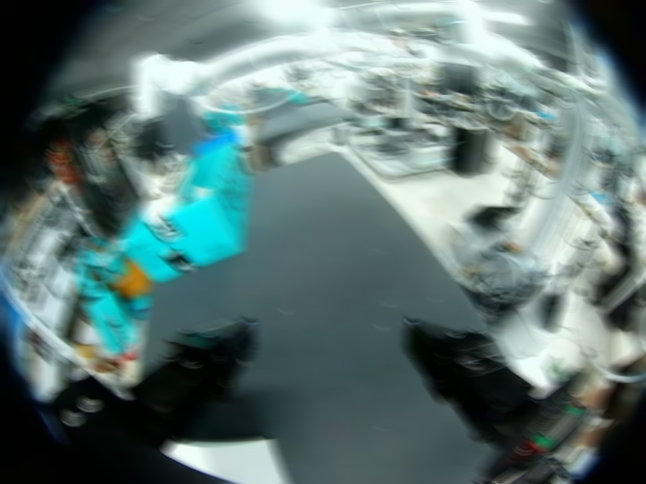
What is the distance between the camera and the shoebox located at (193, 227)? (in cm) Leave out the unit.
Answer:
37
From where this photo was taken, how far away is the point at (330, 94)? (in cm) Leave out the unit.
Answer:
369
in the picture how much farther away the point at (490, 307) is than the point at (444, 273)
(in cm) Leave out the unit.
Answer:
49
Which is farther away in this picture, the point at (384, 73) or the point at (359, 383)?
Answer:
point at (384, 73)
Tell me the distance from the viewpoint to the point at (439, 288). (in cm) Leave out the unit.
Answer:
32
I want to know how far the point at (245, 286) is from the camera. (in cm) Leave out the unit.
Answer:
38
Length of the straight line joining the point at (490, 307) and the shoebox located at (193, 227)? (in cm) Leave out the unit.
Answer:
122
